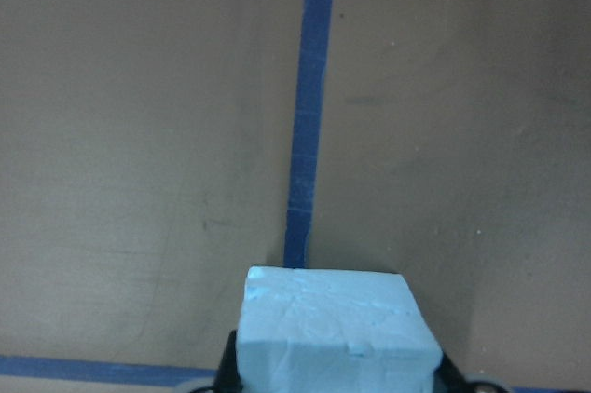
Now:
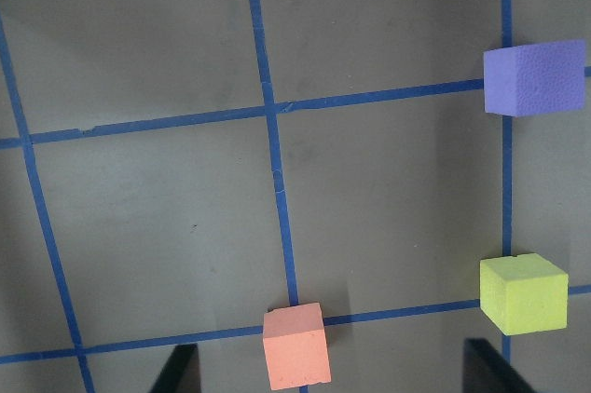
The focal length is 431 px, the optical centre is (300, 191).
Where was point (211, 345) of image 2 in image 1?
out of view
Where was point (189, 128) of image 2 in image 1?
[93, 387]
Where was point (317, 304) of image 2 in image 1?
out of view
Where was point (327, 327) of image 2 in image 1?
out of view
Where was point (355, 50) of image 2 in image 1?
[512, 297]
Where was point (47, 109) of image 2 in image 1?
out of view
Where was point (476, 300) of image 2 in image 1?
out of view
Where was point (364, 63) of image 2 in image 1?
[523, 327]
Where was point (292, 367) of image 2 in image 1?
out of view
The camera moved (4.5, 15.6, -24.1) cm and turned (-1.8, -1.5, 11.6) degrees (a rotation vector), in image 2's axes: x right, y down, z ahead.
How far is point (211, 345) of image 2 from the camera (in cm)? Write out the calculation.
Match in image 1: out of view, so can't triangulate
Depth by eye ≈ 48.6 cm
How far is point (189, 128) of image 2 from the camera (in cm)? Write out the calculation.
Match in image 1: (93, 387)
Lens distortion: small
With the camera's turn undone = (93, 387) rotated by (1.8, 1.5, -11.6) degrees = (151, 404)
Parallax in y = 404 - 128 = 276 px
Pixels from centre = 404 - 191 = 213 px
Depth = (focal length * move down - pixels from centre * move ahead) / parallax = (431 * 15.6 - 213 * (-24.1)) / 276 = (6723.6 - (-5133.3)) / 276 = 11856.9 / 276 = 43.0 cm
